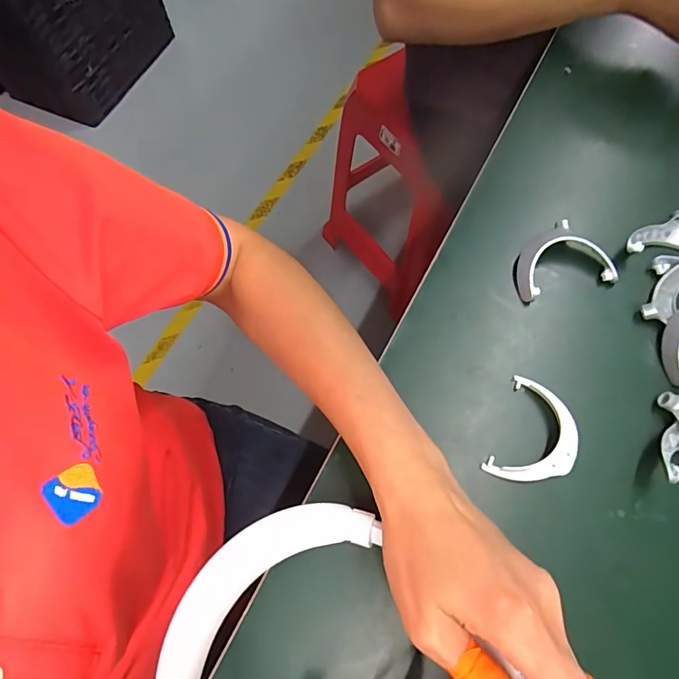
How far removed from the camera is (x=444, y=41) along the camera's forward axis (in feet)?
1.50

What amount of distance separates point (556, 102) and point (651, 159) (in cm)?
9.6

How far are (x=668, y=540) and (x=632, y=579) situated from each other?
0.111 feet

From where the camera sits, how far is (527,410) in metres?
0.30

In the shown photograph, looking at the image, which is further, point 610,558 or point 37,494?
point 610,558

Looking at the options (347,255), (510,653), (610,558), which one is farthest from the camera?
(347,255)

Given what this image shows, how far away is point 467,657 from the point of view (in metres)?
0.18

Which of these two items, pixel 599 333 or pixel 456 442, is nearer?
pixel 456 442

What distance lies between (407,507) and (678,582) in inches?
7.10

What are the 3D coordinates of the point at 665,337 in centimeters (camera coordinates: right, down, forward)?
(22.5, -0.1, 30.7)

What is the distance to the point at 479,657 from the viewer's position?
186 mm

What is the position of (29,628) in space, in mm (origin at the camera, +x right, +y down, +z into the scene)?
(-132, 123, 189)

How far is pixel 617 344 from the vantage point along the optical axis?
32.4 centimetres

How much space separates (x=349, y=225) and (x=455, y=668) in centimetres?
107.7

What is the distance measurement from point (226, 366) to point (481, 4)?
95.7 cm

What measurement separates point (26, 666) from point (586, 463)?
310 millimetres

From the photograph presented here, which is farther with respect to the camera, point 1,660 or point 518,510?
point 518,510

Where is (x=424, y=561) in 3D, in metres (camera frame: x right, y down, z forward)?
(0.038, 0.100, 0.200)

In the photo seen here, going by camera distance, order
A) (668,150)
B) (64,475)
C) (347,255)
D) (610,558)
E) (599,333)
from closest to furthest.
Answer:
1. (64,475)
2. (610,558)
3. (599,333)
4. (668,150)
5. (347,255)

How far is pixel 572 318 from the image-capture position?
0.33 meters

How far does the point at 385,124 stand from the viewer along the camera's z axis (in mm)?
806

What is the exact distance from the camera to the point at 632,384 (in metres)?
0.31

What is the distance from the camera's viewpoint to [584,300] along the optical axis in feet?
1.09
